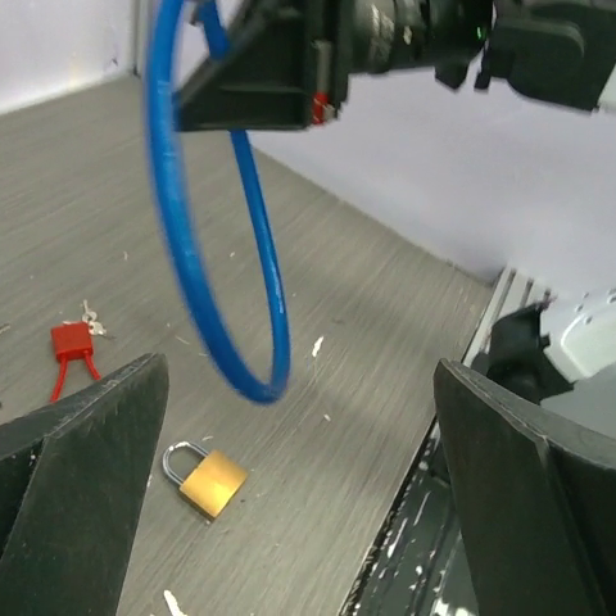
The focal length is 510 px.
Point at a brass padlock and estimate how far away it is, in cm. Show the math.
Location: (213, 481)
Edge pixels: (182, 494), (217, 451)
Apparent size = √((217 − 182)² + (494 − 451)²) = 55 px
Physical size ≈ 4.5 cm
Distance from the camera = focal length × physical size ÷ apparent size = 510 × 4.5 ÷ 55 = 41.7 cm
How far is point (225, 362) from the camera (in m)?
0.218
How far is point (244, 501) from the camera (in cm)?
43.9
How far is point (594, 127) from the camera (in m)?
0.628
